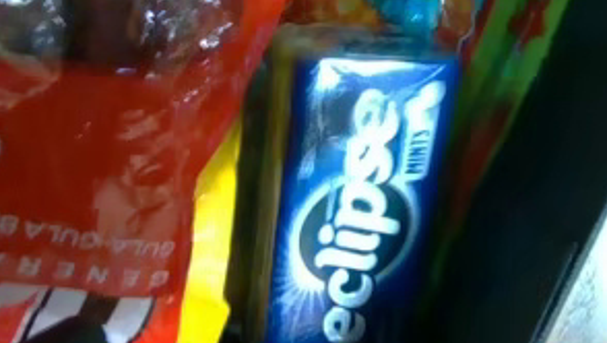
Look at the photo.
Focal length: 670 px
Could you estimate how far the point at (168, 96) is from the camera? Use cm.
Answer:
10 cm
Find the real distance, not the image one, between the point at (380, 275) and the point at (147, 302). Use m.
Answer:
0.06 m
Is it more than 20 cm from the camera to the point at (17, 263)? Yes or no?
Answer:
no
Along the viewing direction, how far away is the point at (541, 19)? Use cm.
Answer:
16 cm
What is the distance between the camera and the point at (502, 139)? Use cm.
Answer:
16 cm
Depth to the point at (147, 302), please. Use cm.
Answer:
12 cm
